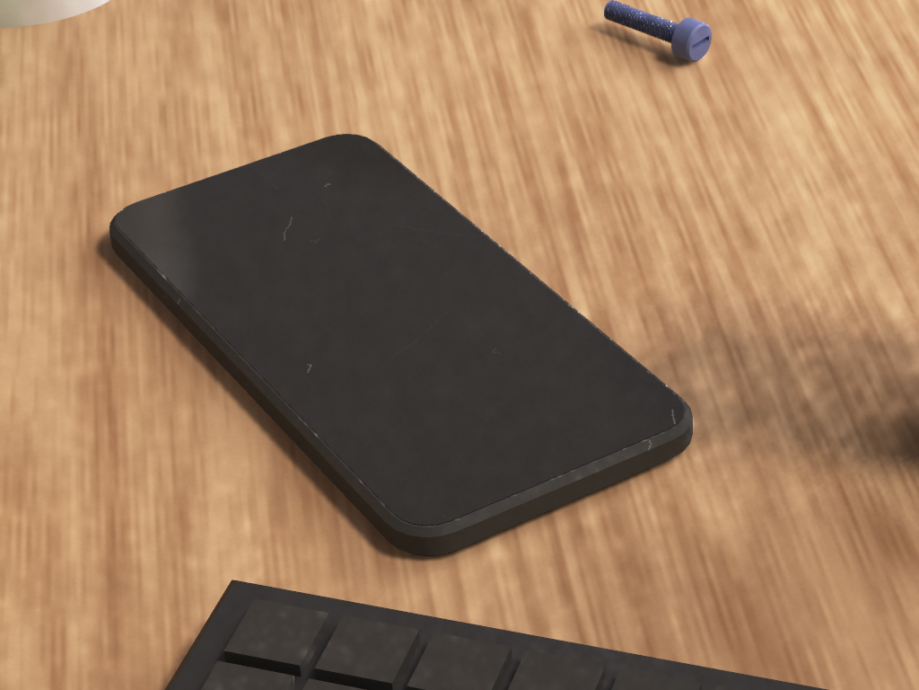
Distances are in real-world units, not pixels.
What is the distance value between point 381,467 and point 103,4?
258 millimetres

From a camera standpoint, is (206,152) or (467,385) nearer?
(467,385)

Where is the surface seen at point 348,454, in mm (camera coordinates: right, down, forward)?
(-24, 24, 563)

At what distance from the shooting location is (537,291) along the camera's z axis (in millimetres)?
612

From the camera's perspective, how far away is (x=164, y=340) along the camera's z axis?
2.026ft

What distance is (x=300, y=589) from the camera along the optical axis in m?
0.54

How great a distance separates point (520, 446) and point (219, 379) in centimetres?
8.2

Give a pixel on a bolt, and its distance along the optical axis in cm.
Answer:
(680, 35), 71.2 cm

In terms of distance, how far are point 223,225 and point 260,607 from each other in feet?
0.52

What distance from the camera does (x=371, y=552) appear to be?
1.798ft

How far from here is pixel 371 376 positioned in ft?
1.93

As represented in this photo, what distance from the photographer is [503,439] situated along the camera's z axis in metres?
0.56

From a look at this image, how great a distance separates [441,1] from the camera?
755 mm

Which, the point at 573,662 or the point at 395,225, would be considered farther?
the point at 395,225

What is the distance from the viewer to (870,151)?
0.67 m

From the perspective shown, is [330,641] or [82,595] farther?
[82,595]

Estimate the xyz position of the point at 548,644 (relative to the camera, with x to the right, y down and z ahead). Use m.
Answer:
(0.018, 0.059, 0.500)

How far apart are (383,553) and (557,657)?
0.07 m
